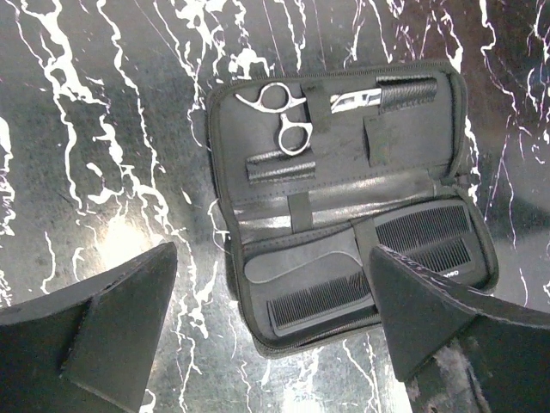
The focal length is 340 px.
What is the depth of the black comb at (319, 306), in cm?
25.1
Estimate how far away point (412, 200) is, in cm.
29.2
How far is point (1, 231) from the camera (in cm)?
23.6
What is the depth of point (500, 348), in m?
0.06
